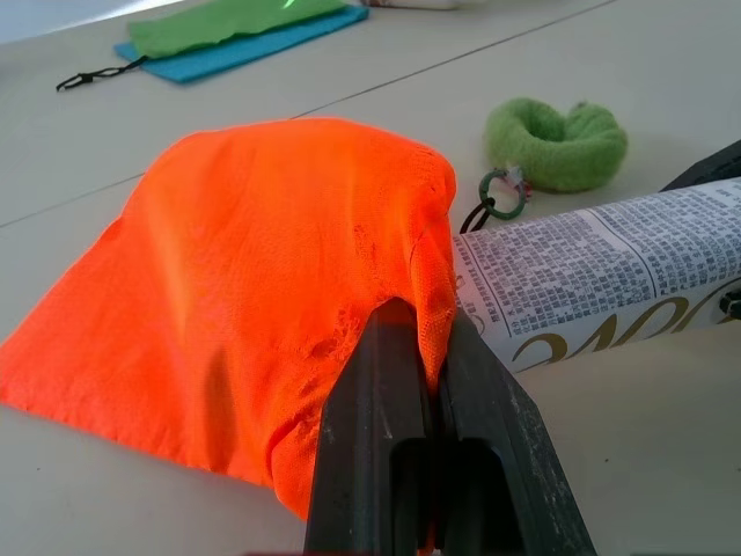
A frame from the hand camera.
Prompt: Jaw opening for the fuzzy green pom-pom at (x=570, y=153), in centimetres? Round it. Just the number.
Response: 6

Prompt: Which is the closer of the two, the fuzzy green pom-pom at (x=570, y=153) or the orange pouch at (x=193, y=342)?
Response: orange pouch

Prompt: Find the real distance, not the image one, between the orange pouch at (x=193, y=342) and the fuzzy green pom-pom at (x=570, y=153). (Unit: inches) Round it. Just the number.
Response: 7

